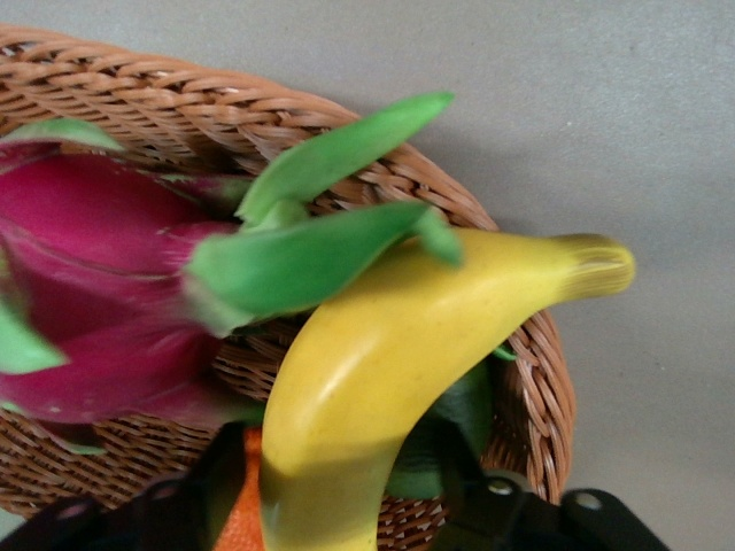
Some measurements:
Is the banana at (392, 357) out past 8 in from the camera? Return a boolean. False
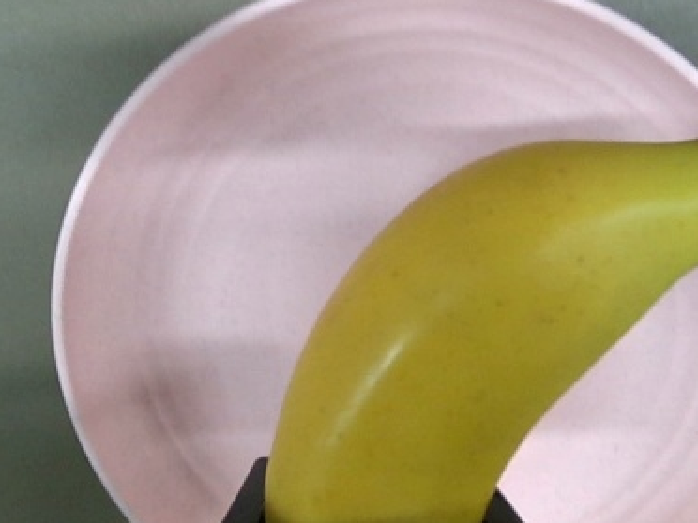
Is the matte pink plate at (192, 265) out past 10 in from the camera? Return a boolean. False
